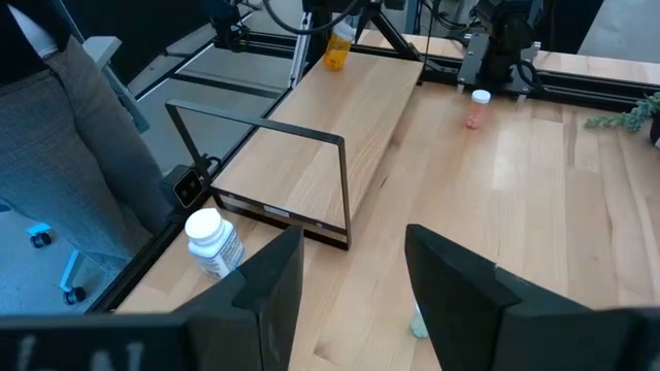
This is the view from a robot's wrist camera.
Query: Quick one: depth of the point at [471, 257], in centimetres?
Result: ~7.9 cm
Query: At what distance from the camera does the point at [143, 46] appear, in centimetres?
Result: ~261.4 cm
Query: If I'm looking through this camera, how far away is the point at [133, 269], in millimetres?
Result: ~420 mm
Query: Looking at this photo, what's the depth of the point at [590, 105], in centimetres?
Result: ~57.5 cm
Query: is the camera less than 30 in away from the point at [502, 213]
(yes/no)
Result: yes
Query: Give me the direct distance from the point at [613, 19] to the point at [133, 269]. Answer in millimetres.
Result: ~3584 mm
